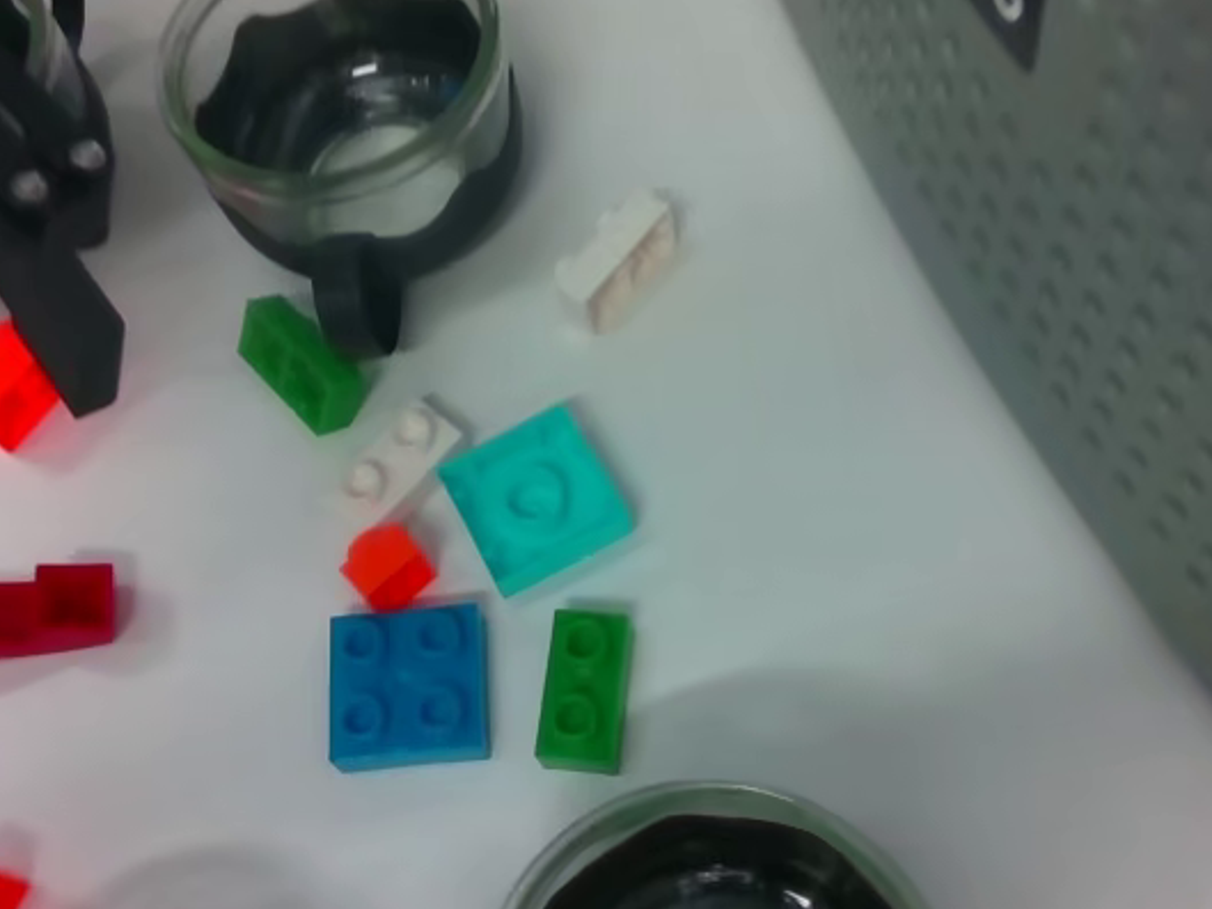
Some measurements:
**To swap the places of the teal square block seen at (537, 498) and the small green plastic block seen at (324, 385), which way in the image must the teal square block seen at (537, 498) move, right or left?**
Left

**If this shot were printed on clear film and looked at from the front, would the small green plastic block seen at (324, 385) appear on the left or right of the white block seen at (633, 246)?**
Left

